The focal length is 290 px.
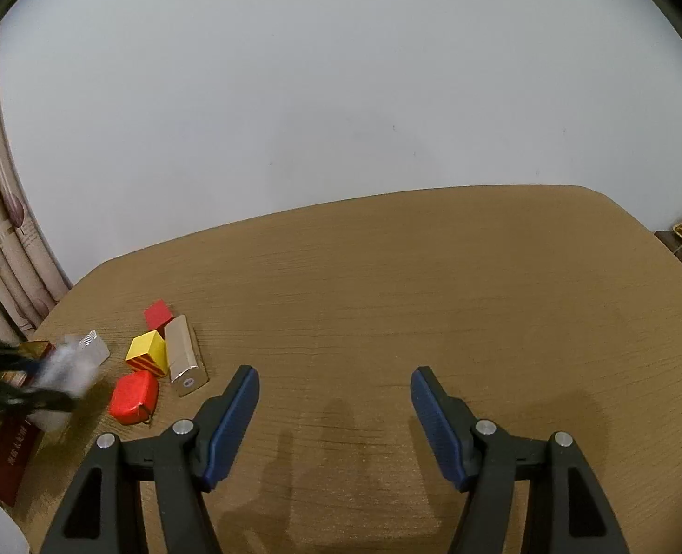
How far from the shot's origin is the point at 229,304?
0.261m

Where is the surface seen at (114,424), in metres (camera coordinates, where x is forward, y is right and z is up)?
(0.158, -0.188, -0.119)

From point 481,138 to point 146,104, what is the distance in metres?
0.590

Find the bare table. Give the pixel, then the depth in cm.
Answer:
[432, 297], 20.8 cm

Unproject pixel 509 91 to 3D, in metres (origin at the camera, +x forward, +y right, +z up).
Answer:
(0.301, 0.246, 0.275)

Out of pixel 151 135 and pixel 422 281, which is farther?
pixel 151 135

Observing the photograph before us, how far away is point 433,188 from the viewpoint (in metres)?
0.384

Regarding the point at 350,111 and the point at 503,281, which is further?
the point at 350,111

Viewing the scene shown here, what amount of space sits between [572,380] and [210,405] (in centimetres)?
18.6

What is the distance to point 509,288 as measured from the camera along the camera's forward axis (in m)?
0.195

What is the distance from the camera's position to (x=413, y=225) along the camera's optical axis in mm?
305

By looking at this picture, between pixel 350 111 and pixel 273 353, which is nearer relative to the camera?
pixel 273 353

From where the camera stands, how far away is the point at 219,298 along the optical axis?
0.274 m

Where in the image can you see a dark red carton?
(11, 454)

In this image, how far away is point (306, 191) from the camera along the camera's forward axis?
0.456 metres

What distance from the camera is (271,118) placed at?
1.279ft

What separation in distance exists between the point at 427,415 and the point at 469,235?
0.221 m

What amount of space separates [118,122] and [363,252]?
58.5cm

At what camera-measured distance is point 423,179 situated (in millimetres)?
412
